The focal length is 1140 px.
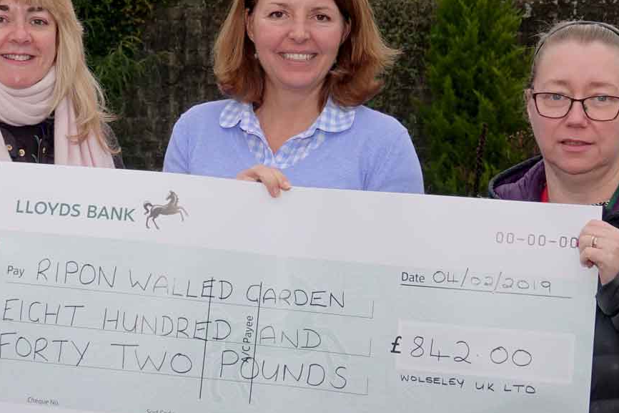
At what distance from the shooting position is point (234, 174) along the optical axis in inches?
98.9

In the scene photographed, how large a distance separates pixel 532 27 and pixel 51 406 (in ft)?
33.1

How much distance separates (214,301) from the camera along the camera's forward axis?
7.48 ft

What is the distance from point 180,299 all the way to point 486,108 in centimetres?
840

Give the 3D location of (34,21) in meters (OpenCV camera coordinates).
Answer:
(-0.60, -0.40, 2.47)

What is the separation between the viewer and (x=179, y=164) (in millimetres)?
2562

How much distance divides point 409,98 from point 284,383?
9.95 metres

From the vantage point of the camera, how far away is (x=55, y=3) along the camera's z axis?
8.13ft

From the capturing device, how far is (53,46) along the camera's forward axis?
250 cm

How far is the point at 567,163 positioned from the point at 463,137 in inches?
341

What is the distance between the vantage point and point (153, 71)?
41.4 feet

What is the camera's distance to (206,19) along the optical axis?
1254 centimetres

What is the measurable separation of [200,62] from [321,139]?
1018 cm

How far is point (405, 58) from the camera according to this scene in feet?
39.6

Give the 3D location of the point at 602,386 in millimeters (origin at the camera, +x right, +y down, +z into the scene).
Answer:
(517, 319, 2032)

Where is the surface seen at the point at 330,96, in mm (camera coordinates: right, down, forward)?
(46, -246, 2566)

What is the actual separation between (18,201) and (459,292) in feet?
2.95

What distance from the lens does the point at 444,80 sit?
10.8m
